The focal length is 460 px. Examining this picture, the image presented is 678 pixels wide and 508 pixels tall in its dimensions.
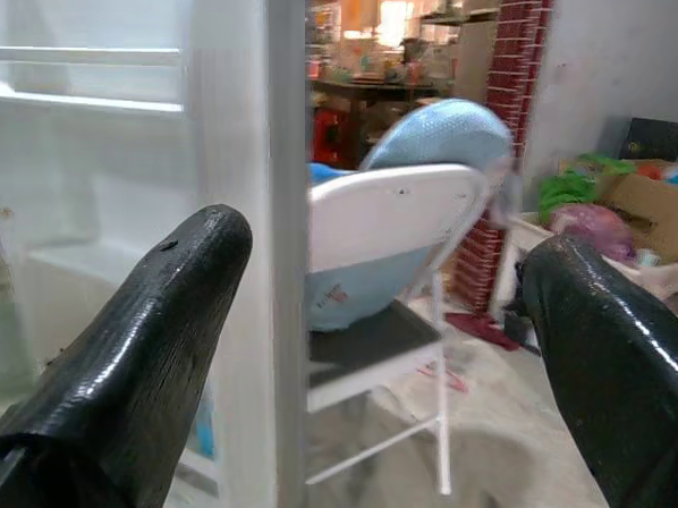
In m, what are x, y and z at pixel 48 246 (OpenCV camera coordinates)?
(-0.389, -0.010, 0.619)

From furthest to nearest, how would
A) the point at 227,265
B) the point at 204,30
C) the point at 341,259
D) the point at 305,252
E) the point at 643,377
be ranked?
the point at 341,259 > the point at 305,252 > the point at 204,30 > the point at 227,265 > the point at 643,377

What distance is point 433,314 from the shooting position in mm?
932

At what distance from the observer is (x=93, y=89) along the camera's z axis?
51.0cm

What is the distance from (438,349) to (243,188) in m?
0.58

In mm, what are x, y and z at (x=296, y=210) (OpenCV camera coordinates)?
(-44, -46, 478)

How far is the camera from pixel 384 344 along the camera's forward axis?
0.87 meters

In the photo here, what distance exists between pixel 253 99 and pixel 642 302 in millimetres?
409

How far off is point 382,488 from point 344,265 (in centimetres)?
53.2

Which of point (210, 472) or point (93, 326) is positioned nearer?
point (93, 326)

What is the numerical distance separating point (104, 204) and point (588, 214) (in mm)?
1210

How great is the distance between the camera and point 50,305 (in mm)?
665

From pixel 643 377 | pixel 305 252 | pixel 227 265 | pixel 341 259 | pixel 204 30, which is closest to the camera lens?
pixel 643 377

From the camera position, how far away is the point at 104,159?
56.0 cm

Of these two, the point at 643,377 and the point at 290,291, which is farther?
the point at 290,291

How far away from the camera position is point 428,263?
0.90 metres

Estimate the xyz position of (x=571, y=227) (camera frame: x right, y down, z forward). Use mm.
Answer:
(663, -76, 1305)

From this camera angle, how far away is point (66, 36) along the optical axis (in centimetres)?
50.3

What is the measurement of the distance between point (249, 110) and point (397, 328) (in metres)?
0.59

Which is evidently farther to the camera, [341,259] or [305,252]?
[341,259]

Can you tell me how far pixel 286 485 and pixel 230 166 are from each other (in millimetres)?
454

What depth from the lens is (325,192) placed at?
1.850 ft

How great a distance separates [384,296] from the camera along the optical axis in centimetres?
92.2
